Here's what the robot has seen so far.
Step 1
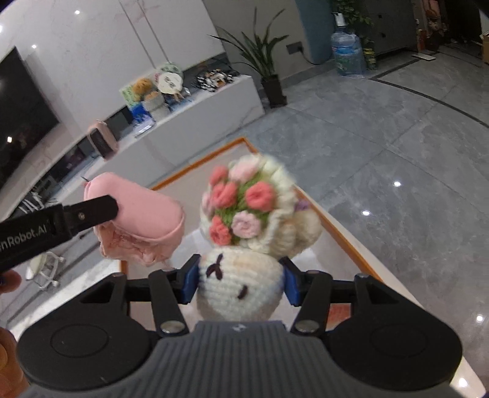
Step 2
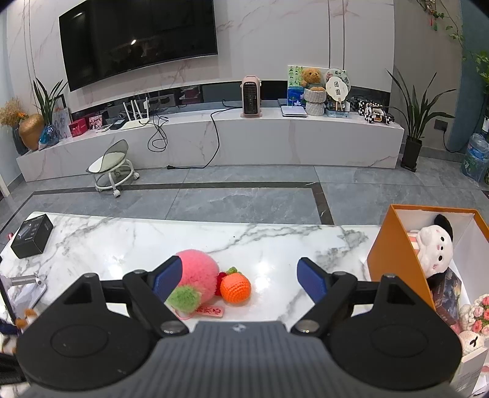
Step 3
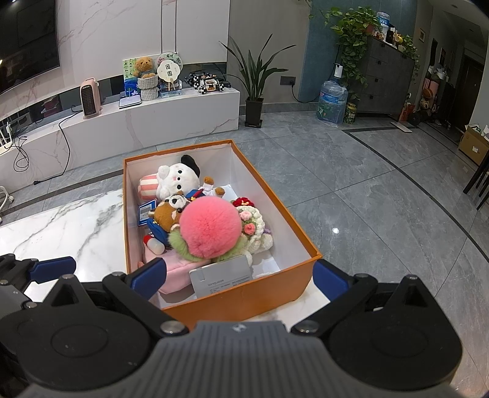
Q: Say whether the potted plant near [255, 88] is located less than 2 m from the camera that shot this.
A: yes
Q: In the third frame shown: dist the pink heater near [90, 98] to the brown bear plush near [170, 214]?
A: 1.24 m
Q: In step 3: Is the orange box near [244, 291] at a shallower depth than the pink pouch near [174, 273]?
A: yes
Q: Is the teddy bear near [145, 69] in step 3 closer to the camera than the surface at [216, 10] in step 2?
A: no
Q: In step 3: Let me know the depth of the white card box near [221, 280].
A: 0.29 m
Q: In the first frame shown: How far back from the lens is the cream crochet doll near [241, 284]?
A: 0.10 m
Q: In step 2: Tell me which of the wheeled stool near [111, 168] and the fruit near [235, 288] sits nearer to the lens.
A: the fruit
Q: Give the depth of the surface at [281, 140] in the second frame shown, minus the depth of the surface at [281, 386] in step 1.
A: 1.26 m
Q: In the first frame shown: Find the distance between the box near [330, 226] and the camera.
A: 0.18 m
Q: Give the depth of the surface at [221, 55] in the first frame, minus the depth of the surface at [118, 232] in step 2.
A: 0.94 m
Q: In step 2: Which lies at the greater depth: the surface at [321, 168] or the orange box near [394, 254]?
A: the surface at [321, 168]
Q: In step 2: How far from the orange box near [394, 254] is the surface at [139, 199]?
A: 1.25 m
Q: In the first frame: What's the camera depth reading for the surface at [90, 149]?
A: 1.34 m
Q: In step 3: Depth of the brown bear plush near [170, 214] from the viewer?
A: 0.31 m
